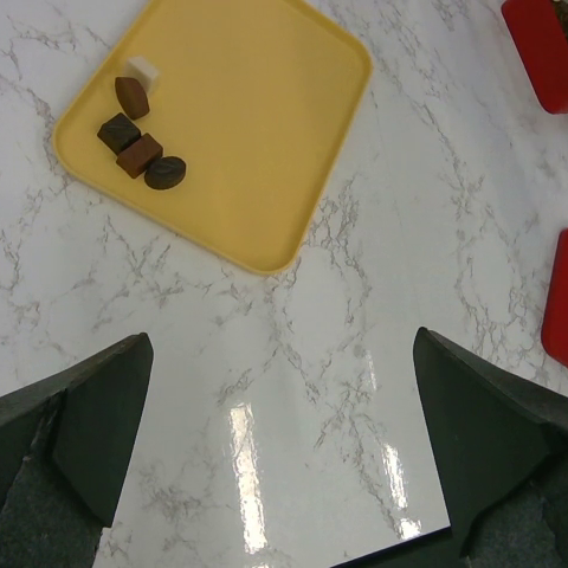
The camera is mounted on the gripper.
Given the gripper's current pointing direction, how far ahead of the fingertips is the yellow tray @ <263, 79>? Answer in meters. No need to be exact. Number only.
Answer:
0.37
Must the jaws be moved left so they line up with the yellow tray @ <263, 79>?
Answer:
Yep
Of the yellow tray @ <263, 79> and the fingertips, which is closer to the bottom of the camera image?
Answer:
The fingertips
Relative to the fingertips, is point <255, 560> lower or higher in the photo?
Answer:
Lower
